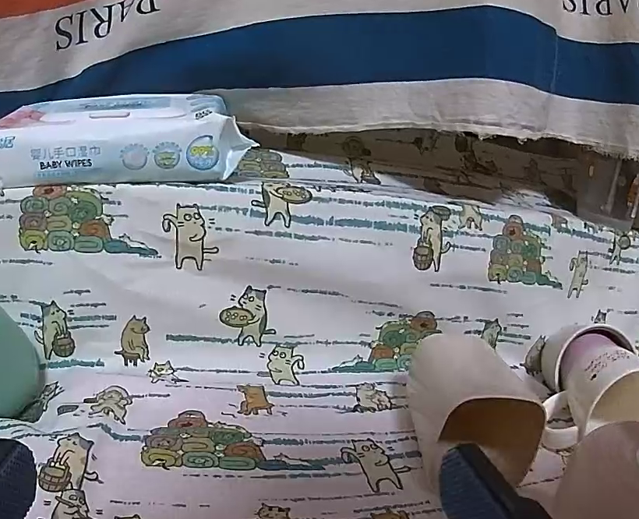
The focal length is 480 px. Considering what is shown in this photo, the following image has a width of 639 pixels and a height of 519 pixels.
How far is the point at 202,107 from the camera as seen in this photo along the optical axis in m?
0.36

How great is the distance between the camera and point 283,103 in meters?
0.42

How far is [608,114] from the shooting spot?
422mm

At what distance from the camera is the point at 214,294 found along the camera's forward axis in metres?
0.37

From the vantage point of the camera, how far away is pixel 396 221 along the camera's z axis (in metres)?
0.39

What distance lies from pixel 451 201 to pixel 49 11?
40.2cm

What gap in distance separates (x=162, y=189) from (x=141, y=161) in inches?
1.04

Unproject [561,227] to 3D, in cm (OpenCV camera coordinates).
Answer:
(24.9, -3.7, 44.6)

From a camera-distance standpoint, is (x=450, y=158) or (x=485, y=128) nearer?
(x=485, y=128)

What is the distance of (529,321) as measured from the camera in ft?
1.50

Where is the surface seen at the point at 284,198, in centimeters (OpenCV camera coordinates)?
(-2.6, -4.7, 36.4)

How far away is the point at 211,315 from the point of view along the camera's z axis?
1.220ft

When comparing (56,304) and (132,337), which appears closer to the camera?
(56,304)

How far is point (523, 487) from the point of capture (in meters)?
0.27

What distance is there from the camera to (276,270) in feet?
1.23

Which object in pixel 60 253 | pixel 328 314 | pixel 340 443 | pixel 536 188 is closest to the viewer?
pixel 340 443

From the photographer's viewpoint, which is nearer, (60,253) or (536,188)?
(60,253)

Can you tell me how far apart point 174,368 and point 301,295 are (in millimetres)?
121

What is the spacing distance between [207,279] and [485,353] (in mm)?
215

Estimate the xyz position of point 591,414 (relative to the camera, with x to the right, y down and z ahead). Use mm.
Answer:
(198, 102, 289)

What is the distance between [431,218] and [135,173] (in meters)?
0.24

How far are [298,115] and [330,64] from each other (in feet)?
0.19

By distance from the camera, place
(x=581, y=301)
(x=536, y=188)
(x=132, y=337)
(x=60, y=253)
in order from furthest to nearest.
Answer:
(x=536, y=188)
(x=581, y=301)
(x=132, y=337)
(x=60, y=253)
